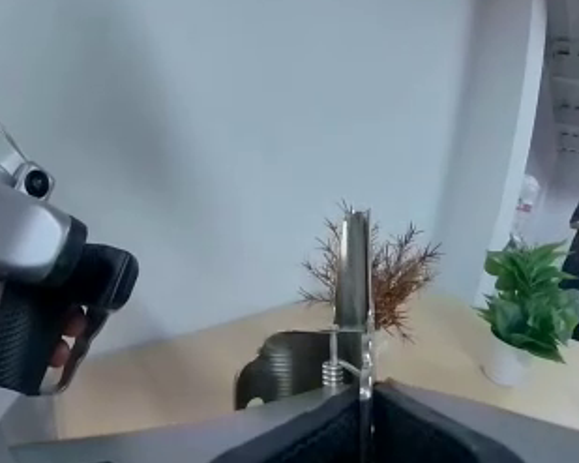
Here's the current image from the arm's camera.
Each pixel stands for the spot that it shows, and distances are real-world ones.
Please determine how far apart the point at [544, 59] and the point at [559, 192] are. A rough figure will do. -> 2579 millimeters.
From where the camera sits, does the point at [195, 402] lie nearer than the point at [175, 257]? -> Yes.
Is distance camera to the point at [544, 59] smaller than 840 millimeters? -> No.
